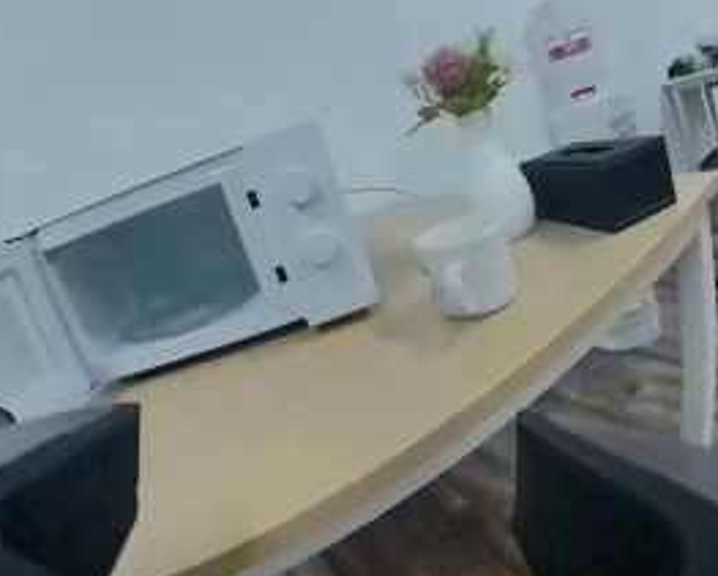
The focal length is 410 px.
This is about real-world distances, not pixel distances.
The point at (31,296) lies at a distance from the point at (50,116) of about 83.5 cm.
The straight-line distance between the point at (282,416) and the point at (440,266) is 21.4 cm.
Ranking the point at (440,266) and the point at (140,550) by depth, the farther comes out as the point at (440,266).
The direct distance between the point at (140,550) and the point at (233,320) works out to 33.0 cm.
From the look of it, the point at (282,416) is 37.9 cm from the camera.
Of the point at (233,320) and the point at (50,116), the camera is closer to the point at (233,320).
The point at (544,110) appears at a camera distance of 178.1 cm.
